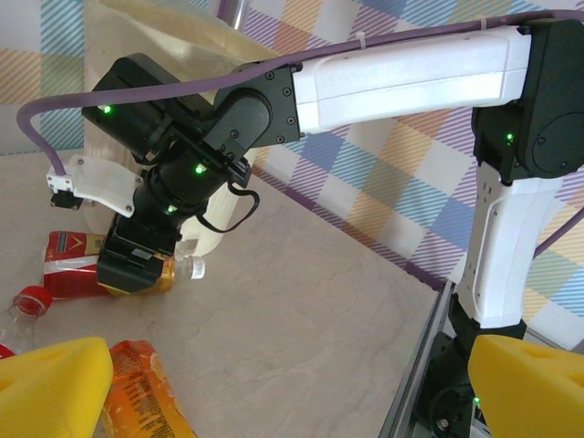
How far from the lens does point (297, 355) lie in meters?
0.461

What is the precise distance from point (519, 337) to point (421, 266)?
0.397 m

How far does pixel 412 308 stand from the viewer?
2.125ft

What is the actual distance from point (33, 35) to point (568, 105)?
709 mm

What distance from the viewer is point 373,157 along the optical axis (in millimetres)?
806

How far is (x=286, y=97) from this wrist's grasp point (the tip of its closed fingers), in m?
0.231

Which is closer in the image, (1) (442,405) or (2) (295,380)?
(2) (295,380)

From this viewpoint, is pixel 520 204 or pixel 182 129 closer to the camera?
pixel 182 129

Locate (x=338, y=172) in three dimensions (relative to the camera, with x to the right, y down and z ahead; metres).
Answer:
(0.123, -0.113, 0.860)

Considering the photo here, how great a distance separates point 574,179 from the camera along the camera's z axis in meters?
0.633

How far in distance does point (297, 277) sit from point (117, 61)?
422mm

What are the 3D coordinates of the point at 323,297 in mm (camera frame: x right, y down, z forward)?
(59, 126, 580)

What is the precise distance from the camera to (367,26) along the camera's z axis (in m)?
0.741

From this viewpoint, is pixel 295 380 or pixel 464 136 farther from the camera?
pixel 464 136

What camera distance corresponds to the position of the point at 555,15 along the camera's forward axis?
10.43 inches

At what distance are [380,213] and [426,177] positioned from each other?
0.133 m

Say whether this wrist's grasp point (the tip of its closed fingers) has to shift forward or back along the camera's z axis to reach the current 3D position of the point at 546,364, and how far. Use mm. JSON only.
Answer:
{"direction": "back", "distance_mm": 21}

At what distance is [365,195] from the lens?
84.0cm

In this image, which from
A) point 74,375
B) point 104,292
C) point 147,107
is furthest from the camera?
point 104,292

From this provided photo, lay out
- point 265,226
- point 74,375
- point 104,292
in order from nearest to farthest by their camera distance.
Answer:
point 74,375
point 104,292
point 265,226

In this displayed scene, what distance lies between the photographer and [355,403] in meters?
0.431

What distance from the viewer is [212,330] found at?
0.446 metres

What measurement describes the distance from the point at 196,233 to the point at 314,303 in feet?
0.689

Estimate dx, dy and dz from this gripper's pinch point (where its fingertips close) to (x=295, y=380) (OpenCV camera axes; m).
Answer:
(0.009, 0.157, 0.335)

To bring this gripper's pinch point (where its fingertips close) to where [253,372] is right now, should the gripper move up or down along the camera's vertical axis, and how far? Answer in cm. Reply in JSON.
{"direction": "down", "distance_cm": 14.3}

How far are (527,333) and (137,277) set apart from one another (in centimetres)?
75.2

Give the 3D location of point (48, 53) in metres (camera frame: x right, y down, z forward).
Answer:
(-0.394, -0.277, 0.587)
